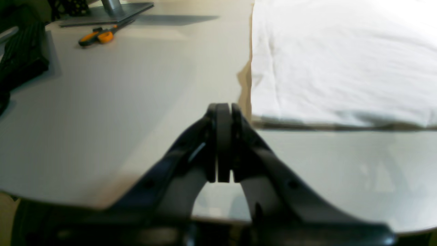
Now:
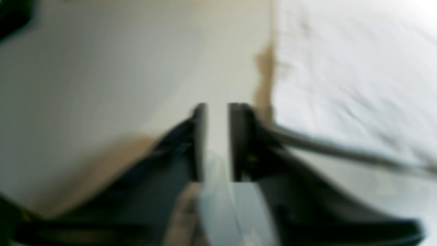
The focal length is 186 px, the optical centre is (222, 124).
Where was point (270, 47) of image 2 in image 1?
[249, 66]
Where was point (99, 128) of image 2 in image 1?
[126, 141]
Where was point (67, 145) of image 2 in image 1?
[104, 156]
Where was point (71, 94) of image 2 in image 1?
[99, 122]
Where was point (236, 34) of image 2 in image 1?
[220, 61]
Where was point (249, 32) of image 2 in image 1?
[229, 58]
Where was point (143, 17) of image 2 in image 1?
[146, 60]
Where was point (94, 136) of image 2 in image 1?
[123, 147]
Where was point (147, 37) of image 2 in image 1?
[151, 74]
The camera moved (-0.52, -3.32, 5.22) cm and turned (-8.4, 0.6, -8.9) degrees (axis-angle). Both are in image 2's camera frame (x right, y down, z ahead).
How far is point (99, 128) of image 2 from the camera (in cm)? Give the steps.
In image 1: (126, 141)
Lens distortion: small
With the camera's turn undone = (126, 141) rotated by (8.4, -0.6, 8.9) degrees = (124, 98)
Shift in y = 98 − 128 = -30 px
Pixels from centre = 98 − 124 = -26 px
Depth = (focal length × move down − pixels from centre × move ahead) / shift = (186 × (-3.32) − (-26) × 5.22) / (-30) = (-617.52 − (-135.72)) / (-30) = -481.8 / (-30) = 16.1 cm
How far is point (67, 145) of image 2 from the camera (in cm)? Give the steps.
In image 1: (104, 156)
Lens distortion: small
With the camera's turn undone = (104, 156) rotated by (8.4, -0.6, 8.9) degrees = (101, 110)
Shift in y = 110 − 145 = -35 px
Pixels from centre = 110 − 124 = -14 px
Depth = (focal length × move down − pixels from centre × move ahead) / shift = (186 × (-3.32) − (-14) × 5.22) / (-35) = (-617.52 − (-73.08)) / (-35) = -544.44 / (-35) = 15.6 cm
